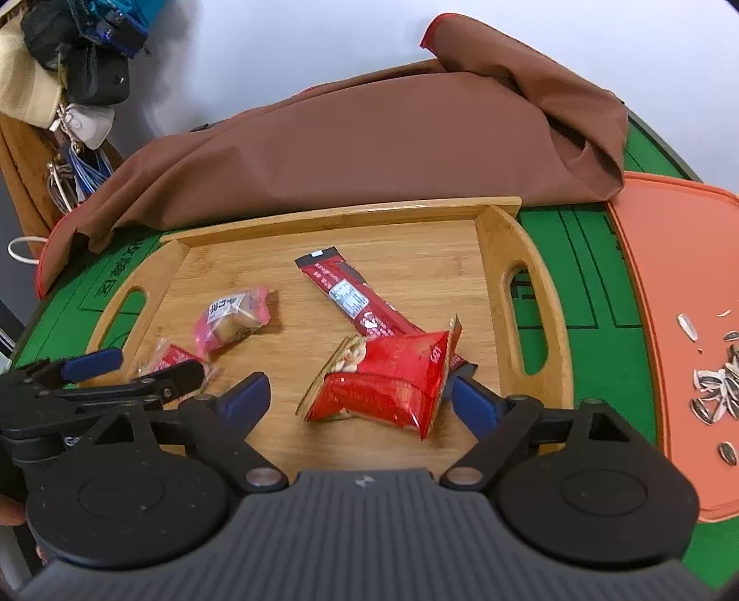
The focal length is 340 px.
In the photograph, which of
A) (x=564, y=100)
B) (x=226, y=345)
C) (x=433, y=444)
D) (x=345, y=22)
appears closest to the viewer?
(x=433, y=444)

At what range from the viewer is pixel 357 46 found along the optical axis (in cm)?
63.8

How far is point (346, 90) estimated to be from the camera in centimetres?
36.6

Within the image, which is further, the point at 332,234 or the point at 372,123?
the point at 372,123

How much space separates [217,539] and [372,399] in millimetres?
125

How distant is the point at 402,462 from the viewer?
16.9 cm

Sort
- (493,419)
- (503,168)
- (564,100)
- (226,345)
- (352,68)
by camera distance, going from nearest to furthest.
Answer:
(493,419), (226,345), (503,168), (564,100), (352,68)

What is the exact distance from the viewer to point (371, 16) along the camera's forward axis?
57.5 centimetres

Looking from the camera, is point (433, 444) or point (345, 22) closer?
point (433, 444)

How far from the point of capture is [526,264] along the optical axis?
20.7 cm

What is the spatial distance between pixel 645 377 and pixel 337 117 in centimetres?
37.8

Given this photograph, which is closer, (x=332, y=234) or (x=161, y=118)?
(x=332, y=234)

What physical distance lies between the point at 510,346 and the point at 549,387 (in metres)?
0.043

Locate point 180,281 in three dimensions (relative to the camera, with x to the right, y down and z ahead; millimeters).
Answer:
(-184, -13, 310)

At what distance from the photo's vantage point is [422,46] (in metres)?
0.487

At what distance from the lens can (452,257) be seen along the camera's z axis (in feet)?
0.850

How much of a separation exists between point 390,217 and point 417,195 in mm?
34

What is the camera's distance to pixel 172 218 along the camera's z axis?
0.383 meters

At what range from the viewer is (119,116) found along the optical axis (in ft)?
2.747

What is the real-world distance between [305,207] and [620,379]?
0.999 feet

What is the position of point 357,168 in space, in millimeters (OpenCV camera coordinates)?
(-7, -122, 321)

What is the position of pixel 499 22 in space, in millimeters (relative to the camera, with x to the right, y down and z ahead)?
(289, -582, 525)

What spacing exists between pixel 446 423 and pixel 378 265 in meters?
0.135
